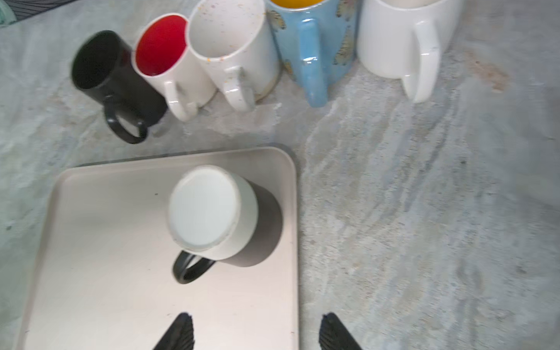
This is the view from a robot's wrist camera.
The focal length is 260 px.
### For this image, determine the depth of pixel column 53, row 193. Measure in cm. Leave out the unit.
36.9

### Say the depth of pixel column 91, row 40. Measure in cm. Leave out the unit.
31.2

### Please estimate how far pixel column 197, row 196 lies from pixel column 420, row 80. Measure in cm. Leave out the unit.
21.9

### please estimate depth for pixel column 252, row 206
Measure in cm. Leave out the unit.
21.6

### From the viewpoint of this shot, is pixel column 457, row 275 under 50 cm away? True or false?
True.

